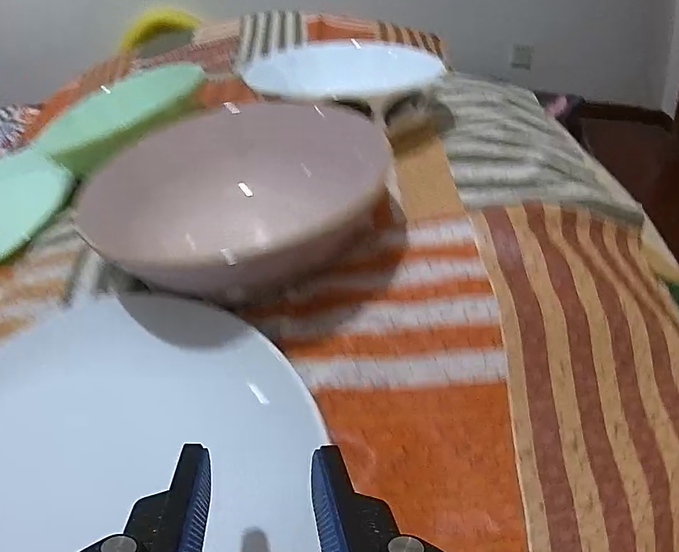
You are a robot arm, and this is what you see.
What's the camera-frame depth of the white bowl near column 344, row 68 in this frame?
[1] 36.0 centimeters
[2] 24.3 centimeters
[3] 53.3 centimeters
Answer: [1]
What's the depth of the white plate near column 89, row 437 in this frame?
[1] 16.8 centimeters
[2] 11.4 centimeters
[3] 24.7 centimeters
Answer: [1]
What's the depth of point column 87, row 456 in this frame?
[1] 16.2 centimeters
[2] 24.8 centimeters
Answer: [1]
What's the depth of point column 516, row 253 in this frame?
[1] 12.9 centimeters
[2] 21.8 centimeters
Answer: [2]
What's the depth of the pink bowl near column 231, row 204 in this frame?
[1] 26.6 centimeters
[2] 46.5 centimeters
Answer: [1]
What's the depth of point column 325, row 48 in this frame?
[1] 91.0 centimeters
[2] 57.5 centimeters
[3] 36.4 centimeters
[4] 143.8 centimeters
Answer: [3]
